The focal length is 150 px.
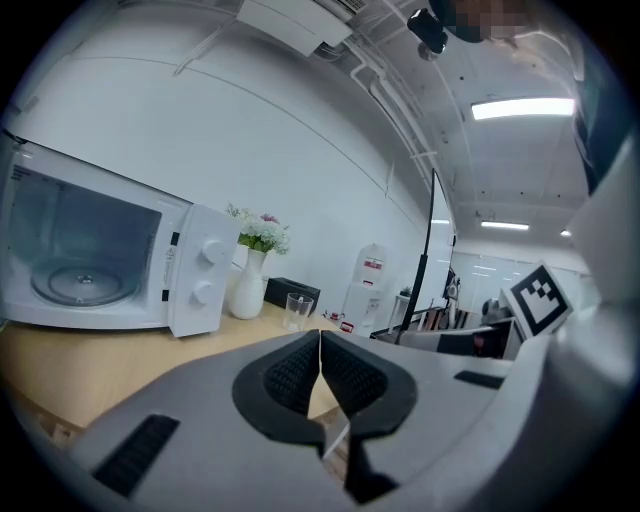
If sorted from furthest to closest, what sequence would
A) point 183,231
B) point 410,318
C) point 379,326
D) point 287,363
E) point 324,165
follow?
1. point 379,326
2. point 324,165
3. point 410,318
4. point 183,231
5. point 287,363

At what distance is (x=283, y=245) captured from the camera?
390mm

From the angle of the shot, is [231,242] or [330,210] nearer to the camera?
[231,242]

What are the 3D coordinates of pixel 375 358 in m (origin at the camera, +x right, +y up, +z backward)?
(0.029, -0.053, -0.067)

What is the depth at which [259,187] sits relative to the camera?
1017 mm

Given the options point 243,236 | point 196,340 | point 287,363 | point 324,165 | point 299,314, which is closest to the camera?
point 287,363

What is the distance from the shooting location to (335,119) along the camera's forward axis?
136.0cm

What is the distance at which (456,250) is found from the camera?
12.387ft

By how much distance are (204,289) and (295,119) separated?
5.160 ft

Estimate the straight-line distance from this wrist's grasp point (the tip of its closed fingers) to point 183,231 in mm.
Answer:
273

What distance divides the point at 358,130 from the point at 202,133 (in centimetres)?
175.4

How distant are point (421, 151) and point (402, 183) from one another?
686 millimetres

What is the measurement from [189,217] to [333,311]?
160.7 centimetres

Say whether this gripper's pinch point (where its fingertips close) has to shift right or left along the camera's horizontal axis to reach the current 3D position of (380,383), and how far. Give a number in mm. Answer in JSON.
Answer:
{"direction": "right", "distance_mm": 20}

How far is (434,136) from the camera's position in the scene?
2001mm

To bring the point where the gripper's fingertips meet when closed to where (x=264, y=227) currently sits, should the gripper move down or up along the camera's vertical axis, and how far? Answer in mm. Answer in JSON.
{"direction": "up", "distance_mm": 124}

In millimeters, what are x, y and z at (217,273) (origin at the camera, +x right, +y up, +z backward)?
(-194, -34, -255)

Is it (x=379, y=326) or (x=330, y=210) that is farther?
(x=379, y=326)

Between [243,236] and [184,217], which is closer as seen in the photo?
[184,217]

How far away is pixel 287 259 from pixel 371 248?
969 millimetres

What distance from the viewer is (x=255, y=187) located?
1.001 metres

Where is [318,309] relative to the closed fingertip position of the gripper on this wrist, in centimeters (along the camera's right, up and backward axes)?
(-1.8, -49.3, -136.5)

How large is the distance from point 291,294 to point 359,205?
1.511 m

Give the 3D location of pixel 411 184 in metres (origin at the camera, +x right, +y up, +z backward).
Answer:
(1.823, 1.412, -2.562)

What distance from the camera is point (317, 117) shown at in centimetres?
122.5

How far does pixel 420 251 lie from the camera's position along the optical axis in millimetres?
3123

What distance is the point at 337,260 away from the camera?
1558 mm
